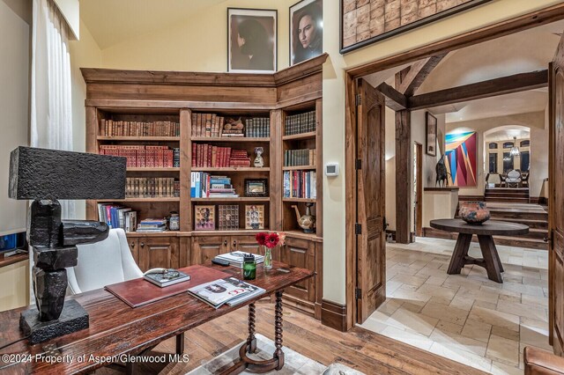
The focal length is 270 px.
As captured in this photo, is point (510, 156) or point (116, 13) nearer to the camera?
point (116, 13)

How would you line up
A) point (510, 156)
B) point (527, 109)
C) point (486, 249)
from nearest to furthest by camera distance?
point (486, 249) < point (527, 109) < point (510, 156)

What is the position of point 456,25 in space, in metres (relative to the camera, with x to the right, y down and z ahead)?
(1.21, -1.12, 1.89)

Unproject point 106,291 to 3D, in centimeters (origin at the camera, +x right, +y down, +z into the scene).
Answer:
(-101, 60, 158)

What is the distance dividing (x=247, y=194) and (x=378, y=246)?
1.60 metres

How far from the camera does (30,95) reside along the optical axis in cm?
209

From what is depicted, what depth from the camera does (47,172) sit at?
111cm

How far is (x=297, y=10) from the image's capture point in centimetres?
336

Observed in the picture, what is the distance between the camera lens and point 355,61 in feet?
8.00

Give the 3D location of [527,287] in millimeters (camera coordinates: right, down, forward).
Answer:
(3239, 1320, 3615)

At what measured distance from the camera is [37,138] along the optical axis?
205 cm

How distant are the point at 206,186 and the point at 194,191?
150 millimetres

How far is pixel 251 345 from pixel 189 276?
80 cm

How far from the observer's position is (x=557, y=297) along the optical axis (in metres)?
2.05

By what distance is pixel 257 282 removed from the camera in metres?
1.72

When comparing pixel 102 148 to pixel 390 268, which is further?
pixel 390 268

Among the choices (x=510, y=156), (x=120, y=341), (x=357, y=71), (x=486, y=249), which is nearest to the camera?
(x=120, y=341)

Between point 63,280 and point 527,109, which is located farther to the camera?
point 527,109

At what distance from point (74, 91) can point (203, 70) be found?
4.56 feet

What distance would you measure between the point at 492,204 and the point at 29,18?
1069cm

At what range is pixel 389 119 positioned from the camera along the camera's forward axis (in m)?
6.90

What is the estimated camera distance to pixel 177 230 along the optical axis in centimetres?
320

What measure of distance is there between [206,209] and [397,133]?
193 inches
